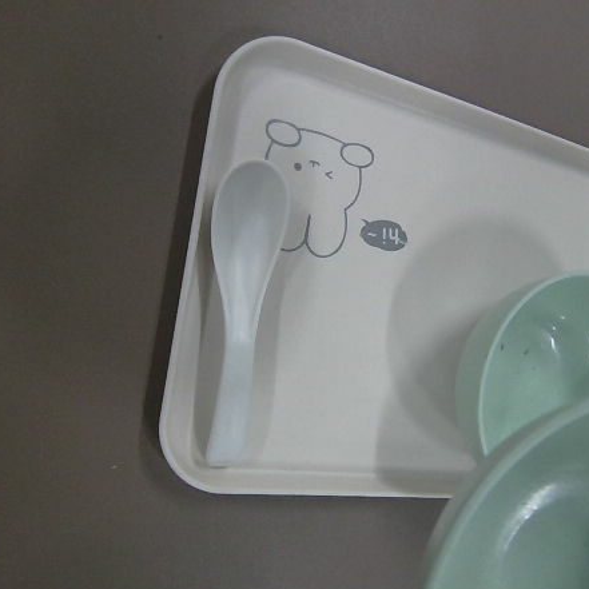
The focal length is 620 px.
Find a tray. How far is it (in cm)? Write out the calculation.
Pixel: (437, 203)
Opposite edges: (383, 495), (449, 98)
Size in the image = sqrt((449 - 383)**2 + (495 - 98)**2) = 402 px
Real size ~ 22.2 cm
Distance = focal length * real size / size in the image = 620 * 22.2 / 402 = 34.2 cm
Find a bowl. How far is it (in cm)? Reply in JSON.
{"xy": [570, 337], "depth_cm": 38.2}
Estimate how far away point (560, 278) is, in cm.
32.4
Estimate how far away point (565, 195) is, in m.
0.394
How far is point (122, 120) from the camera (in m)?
0.278
